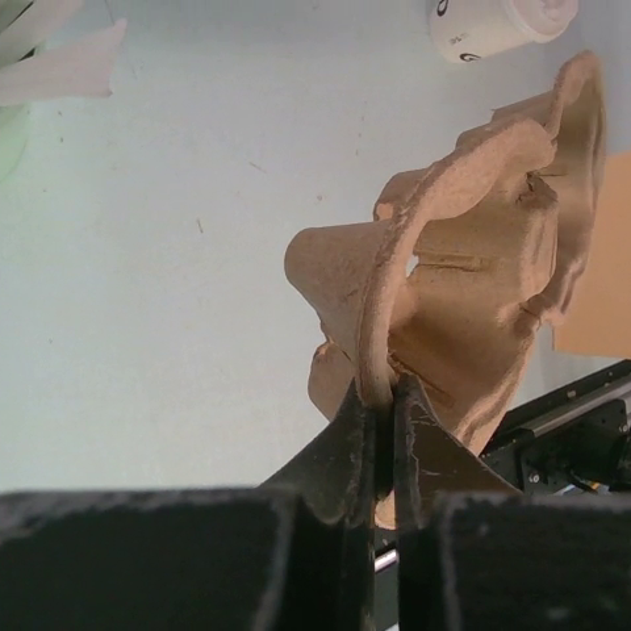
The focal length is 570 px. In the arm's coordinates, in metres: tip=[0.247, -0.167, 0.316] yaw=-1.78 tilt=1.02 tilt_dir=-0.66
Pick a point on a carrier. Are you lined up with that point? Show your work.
Carrier: pixel (464, 263)
Going straight down, the gripper lands at: (143, 340)
Error right in the image ≈ 0.050 m
Error up in the image ≈ 0.035 m
Image right, in the arm's axes = (cos(yaw), sin(yaw)) = (cos(-1.78), sin(-1.78)) = (-0.208, -0.978)
Image up, in the arm's axes = (-sin(yaw), cos(yaw)) = (0.978, -0.208)
Move = error right × image right + error up × image up = 0.050 × (-0.208, -0.978) + 0.035 × (0.978, -0.208) = (0.024, -0.056) m
New position = tip + move = (0.247, -0.167) + (0.024, -0.056) = (0.271, -0.223) m
Length of the move = √(0.024² + (-0.056)²) = 0.061 m
Lined up (within 0.02 m)? 0.061 ≥ 0.02, so no
